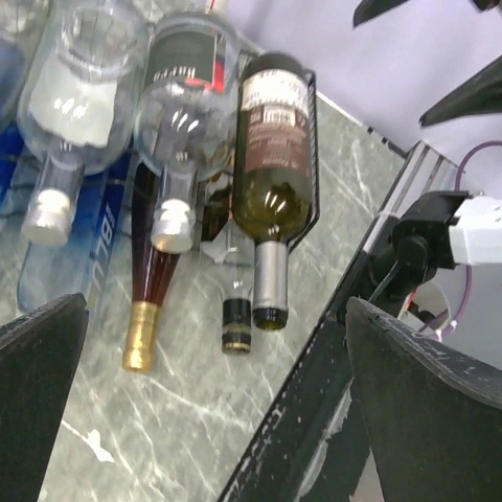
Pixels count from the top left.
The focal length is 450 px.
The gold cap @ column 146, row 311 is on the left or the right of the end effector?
left
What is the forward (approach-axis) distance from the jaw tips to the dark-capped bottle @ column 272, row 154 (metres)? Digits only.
0.237
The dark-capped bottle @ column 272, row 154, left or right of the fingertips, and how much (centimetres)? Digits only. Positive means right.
+3.8
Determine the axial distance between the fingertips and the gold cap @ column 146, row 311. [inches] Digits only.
5.9
